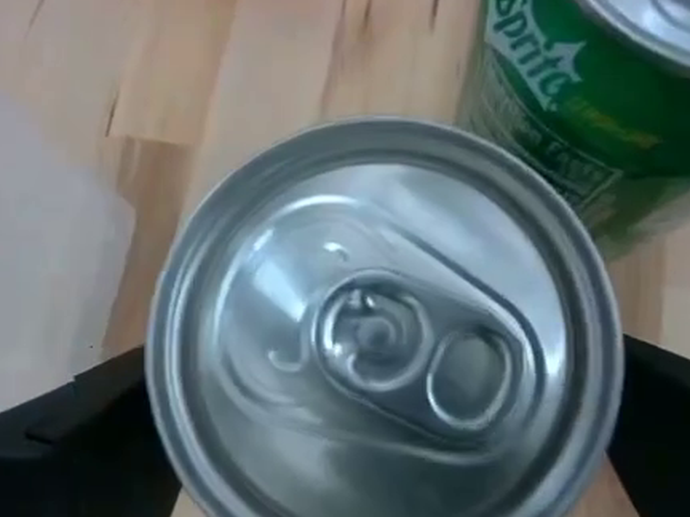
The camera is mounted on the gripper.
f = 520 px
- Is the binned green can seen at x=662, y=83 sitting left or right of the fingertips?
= right
